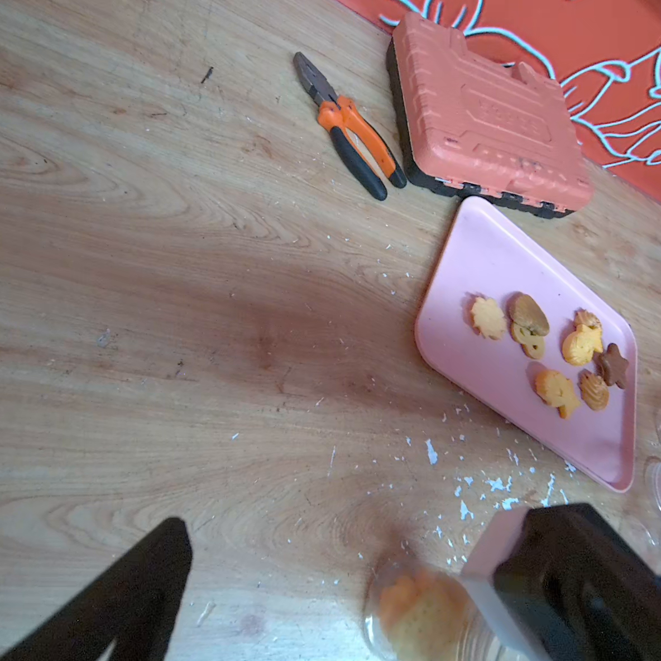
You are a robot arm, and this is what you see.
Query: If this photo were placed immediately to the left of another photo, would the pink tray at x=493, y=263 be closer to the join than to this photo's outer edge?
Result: Yes
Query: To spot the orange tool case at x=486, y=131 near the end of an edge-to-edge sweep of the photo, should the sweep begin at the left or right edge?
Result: Left
